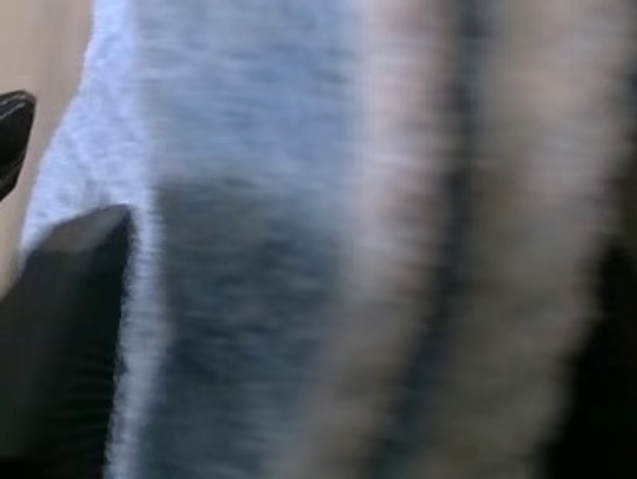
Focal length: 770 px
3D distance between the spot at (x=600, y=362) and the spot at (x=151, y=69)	5.8 centimeters
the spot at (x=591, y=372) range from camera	7.3 centimeters
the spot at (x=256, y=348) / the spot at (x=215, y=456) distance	1.2 centimeters
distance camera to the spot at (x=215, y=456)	8.3 centimeters
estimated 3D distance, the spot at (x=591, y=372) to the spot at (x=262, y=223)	3.4 centimeters
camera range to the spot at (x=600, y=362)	7.3 centimeters
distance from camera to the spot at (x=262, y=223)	8.3 centimeters
